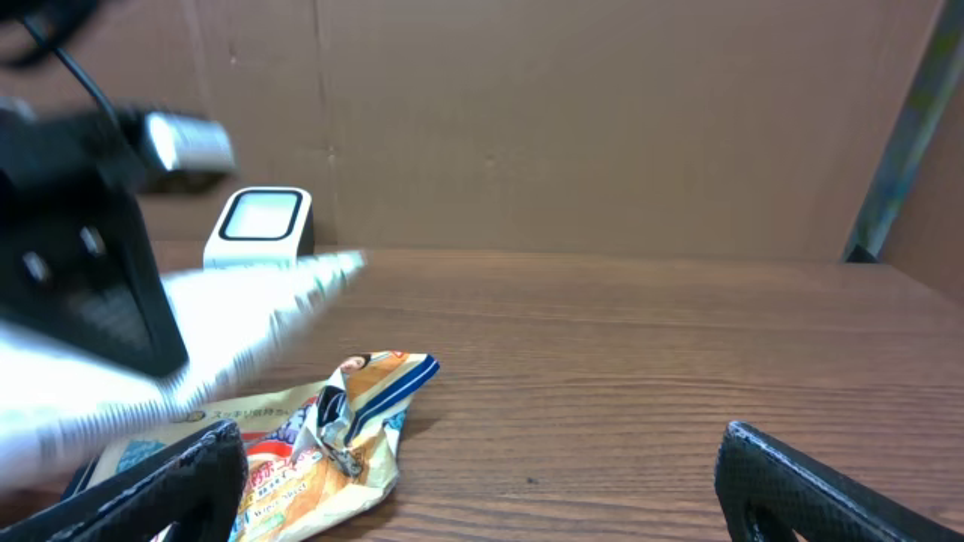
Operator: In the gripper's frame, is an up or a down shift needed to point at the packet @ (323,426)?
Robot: down
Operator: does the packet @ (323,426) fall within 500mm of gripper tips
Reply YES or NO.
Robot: YES
